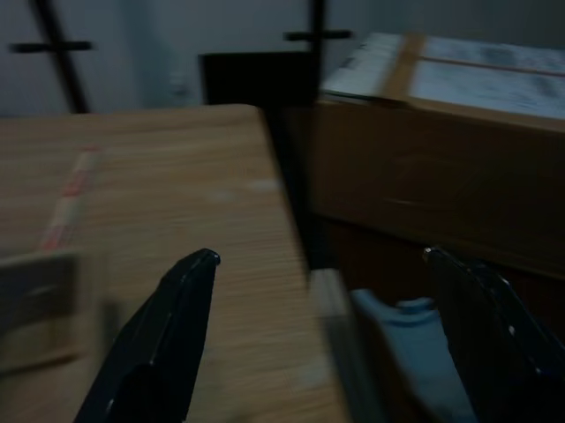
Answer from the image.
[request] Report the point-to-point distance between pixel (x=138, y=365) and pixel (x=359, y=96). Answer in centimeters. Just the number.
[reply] 25.8
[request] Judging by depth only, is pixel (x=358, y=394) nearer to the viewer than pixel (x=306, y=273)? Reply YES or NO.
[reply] YES
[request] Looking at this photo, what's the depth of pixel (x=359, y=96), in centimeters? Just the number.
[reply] 27.9
